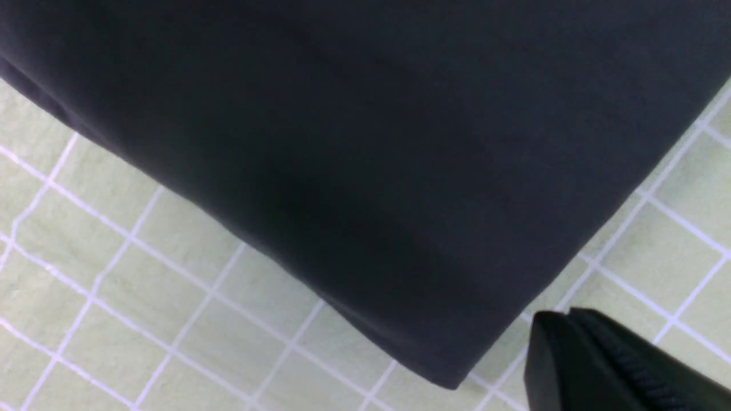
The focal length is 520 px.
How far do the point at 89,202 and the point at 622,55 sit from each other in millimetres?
247

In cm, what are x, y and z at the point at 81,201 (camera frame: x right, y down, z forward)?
(-14.0, -0.6, 24.7)

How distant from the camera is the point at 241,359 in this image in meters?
0.255

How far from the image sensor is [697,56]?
214 mm

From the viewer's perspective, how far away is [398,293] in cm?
23.4

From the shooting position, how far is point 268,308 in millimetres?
251

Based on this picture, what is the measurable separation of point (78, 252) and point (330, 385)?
0.453 ft

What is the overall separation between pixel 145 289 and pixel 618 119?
9.00 inches

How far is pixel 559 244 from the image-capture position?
22.9cm

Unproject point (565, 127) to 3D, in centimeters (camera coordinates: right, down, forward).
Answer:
(7.9, -3.7, 21.8)

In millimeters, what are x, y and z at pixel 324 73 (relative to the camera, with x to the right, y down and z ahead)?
(-22, -60, 219)

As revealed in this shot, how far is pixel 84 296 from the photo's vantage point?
25.4cm

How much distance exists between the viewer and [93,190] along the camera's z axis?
0.809ft

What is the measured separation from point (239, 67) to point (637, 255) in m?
0.195

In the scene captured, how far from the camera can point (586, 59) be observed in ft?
0.703

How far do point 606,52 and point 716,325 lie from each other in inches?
5.37

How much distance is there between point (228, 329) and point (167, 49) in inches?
5.15

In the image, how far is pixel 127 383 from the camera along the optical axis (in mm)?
259
